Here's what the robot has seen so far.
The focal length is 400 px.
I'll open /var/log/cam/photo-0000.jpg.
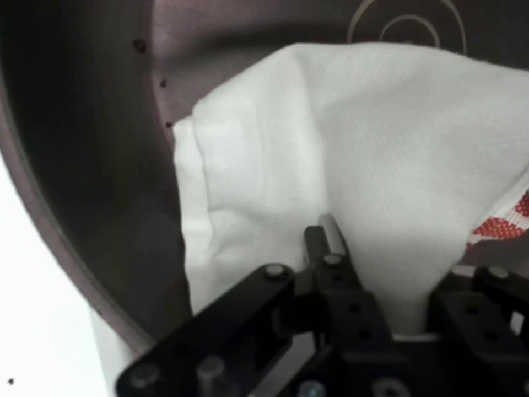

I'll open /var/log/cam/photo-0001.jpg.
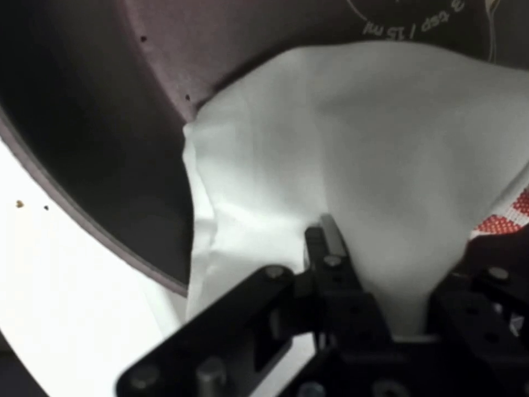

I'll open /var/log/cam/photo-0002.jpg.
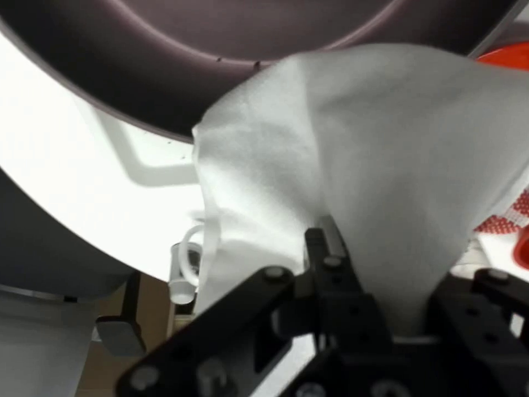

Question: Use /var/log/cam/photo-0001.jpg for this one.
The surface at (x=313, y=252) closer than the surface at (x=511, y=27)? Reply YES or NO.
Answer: YES

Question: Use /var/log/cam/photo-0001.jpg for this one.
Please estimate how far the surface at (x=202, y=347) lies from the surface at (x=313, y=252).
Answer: 54 mm

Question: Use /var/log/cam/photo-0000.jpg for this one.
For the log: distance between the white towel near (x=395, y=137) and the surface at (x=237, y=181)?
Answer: 64 mm

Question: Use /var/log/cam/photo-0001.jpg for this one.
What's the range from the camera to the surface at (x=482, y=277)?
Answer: 117 mm

